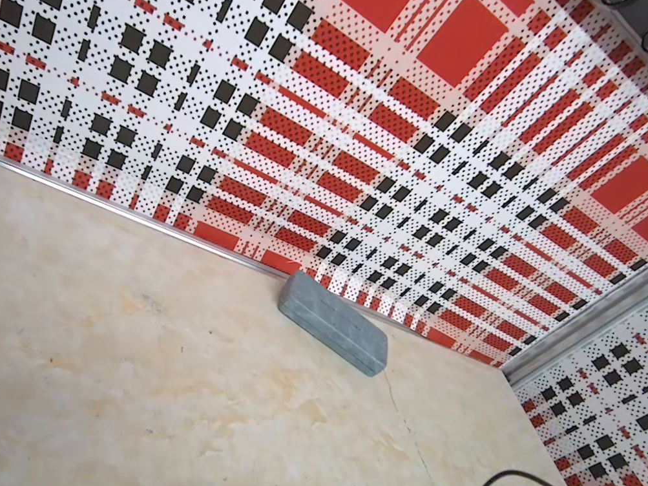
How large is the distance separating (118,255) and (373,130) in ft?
1.13

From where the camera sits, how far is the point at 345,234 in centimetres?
68.7

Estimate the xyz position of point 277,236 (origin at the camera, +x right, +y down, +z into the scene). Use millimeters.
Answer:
(-73, -8, 658)

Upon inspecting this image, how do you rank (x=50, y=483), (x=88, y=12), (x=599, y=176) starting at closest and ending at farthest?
1. (x=50, y=483)
2. (x=88, y=12)
3. (x=599, y=176)

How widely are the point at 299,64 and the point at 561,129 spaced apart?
1.167ft

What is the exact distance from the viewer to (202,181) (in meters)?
0.57

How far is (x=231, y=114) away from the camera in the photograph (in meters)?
0.52

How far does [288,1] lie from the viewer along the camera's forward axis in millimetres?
462

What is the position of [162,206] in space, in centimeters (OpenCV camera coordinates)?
(-22.2, -4.8, 57.1)

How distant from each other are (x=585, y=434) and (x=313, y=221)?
61.5 centimetres

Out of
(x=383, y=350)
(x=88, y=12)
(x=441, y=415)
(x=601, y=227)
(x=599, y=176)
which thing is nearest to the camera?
(x=88, y=12)

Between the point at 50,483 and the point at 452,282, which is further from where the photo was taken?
the point at 452,282

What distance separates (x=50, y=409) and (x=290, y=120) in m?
0.40

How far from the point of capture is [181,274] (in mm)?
498

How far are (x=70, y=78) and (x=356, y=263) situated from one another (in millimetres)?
475

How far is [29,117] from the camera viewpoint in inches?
17.80

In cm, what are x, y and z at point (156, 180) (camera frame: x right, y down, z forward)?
(-22.0, -7.7, 54.7)

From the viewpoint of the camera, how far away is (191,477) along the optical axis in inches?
13.22

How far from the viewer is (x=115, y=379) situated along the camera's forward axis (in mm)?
347

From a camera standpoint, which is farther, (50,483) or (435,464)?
(435,464)

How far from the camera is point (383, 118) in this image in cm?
57.6

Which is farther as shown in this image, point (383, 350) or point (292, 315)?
point (383, 350)

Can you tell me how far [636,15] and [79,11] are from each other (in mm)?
547
